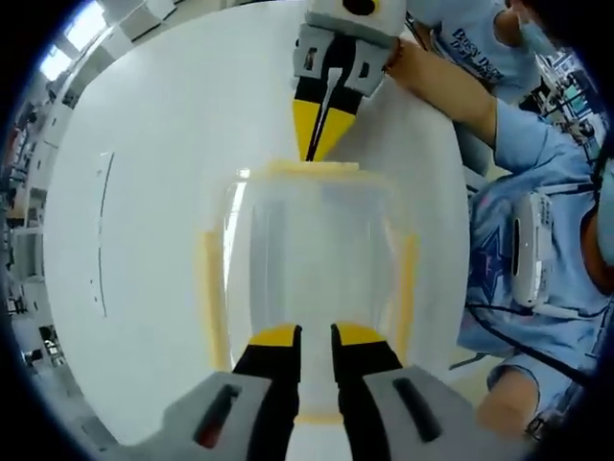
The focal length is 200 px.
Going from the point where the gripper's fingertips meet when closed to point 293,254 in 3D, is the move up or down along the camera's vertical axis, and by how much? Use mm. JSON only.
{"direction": "up", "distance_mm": 26}

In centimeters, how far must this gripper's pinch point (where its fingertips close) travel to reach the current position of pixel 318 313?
8.4

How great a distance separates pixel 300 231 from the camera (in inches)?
8.10

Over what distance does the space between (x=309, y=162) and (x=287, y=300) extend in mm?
136

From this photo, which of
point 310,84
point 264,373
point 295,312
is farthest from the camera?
point 295,312

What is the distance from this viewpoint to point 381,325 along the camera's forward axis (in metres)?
0.20

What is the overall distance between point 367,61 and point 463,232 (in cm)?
22.6

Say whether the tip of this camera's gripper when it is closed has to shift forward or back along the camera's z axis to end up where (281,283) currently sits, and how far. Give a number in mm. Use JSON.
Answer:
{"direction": "forward", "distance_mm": 77}

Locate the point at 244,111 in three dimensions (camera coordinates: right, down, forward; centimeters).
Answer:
(-8.6, -14.9, 21.6)

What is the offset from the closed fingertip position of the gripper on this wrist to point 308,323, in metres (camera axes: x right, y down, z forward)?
(-0.001, 0.048, 0.074)

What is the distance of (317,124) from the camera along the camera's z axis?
13.4 cm

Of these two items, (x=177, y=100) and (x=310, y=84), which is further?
(x=177, y=100)

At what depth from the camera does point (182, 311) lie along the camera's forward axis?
0.20m

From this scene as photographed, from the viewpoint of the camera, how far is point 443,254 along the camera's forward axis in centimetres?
20.7

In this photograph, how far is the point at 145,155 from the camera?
21.0 centimetres

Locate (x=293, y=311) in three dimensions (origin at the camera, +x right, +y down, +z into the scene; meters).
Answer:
(-0.020, 0.085, 0.199)

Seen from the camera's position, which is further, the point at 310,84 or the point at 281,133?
the point at 281,133

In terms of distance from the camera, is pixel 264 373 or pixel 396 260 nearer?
pixel 264 373

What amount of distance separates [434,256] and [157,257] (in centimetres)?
33.8

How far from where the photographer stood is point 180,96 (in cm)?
21.9

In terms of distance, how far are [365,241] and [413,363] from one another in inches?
7.00

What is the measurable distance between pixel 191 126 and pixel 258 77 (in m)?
0.12

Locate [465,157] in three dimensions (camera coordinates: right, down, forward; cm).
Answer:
(45.8, -21.5, 44.6)

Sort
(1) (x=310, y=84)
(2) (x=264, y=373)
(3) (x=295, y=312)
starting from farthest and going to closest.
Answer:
(3) (x=295, y=312), (1) (x=310, y=84), (2) (x=264, y=373)

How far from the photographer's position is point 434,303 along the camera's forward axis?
0.661 ft

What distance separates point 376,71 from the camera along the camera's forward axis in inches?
4.73

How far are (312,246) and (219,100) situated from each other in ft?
0.77
